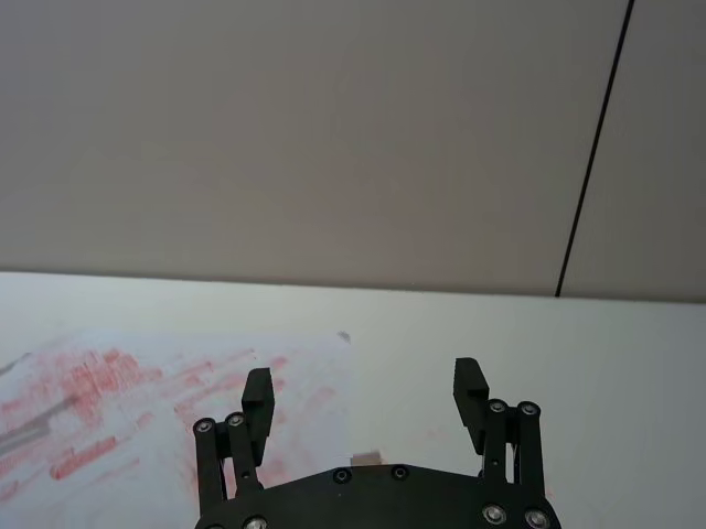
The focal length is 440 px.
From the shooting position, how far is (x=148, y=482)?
0.946 ft

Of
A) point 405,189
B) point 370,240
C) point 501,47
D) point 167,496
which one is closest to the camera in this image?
point 167,496

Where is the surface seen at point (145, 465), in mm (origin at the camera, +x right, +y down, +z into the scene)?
(-143, 140, 299)

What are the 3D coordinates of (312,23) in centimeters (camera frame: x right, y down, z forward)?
(-3.2, -19.6, 35.1)

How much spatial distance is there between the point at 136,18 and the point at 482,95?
0.299m

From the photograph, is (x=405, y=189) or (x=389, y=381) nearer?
(x=389, y=381)

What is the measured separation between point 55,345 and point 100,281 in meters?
0.107

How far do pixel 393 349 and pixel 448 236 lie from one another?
0.428ft

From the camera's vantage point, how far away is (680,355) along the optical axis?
0.386 m

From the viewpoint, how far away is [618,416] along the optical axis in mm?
330

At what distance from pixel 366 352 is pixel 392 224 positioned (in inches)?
5.20

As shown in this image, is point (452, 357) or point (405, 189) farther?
point (405, 189)

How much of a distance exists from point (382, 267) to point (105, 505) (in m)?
0.312

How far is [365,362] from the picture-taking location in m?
0.384

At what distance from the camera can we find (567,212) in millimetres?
414

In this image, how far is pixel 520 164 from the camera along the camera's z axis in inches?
15.54

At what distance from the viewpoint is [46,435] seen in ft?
1.049

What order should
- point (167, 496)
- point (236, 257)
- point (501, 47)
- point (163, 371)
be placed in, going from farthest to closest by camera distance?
point (236, 257) → point (163, 371) → point (501, 47) → point (167, 496)

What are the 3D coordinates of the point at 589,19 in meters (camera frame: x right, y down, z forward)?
(0.182, -0.188, 0.328)

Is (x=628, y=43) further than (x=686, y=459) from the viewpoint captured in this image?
Yes

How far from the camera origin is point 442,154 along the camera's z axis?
15.65 inches

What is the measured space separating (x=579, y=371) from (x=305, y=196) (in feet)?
0.977

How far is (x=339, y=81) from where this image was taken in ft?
1.222
